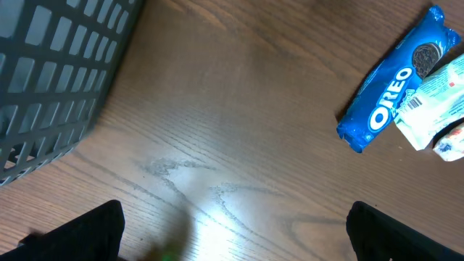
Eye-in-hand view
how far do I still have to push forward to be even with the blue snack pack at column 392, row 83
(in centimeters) About 22 cm.
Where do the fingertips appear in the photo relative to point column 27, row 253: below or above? The fingertips appear above point column 27, row 253 in the photo.
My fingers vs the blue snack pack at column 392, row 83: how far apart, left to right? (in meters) From here, 0.20 m to the right.
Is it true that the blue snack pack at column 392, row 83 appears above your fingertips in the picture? Yes.
